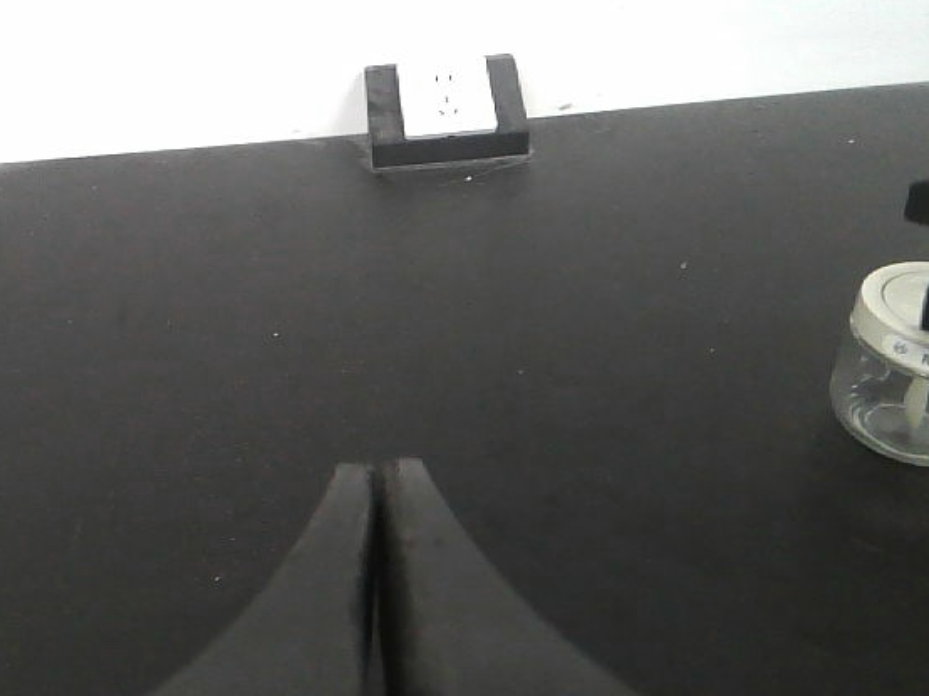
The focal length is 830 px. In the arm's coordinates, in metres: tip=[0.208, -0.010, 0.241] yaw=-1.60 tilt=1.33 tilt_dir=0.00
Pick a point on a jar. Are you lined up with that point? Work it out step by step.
Jar: pixel (882, 376)
Going straight down, the gripper lands: below the picture
Error right in the picture ≈ 0.231 m
Error up in the picture ≈ 0.227 m
Picture right, in the arm's axes = (cos(yaw), sin(yaw)) = (cos(-1.60), sin(-1.60)) = (-0.029, -1.000)
Picture up, in the arm's axes = (-sin(yaw), cos(yaw)) = (1.000, -0.029)
Move = error right * picture right + error up * picture up = 0.231 * (-0.029, -1.000) + 0.227 * (1.000, -0.029) = (0.220, -0.238) m
Target = tip + move = (0.208, -0.010) + (0.220, -0.238) = (0.428, -0.248) m
Length of the move = sqrt(0.220^2 + (-0.238)^2) = 0.324 m
Lined up (within 0.02 m)? 0.324 >= 0.02, so no
